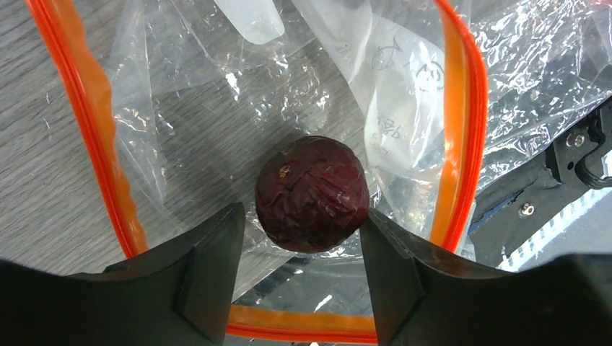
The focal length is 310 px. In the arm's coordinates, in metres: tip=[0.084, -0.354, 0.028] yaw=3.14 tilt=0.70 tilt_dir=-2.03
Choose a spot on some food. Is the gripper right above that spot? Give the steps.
Food: at (311, 187)
Spot straight below the gripper: (299, 211)
Offset right in the picture ≈ -0.006 m, after correcting for the viewing angle (in raw pixels, the point is right of the landing spot)
Offset up in the picture ≈ 0.021 m
Picture right, in the arm's axes = (cos(yaw), sin(yaw)) = (cos(3.14), sin(3.14)) = (-1.000, 0.002)
Picture up, in the arm's axes = (-sin(yaw), cos(yaw)) = (-0.002, -1.000)
Move = offset right · picture right + offset up · picture up = -0.006 · (-1.000, 0.002) + 0.021 · (-0.002, -1.000) = (0.006, -0.021) m
New position = tip + move = (0.084, -0.354) + (0.006, -0.021) = (0.090, -0.375) m
Distance to move = √(0.006² + (-0.021)²) = 0.022 m
Lined up (within 0.02 m)? 0.022 ≥ 0.02, so no
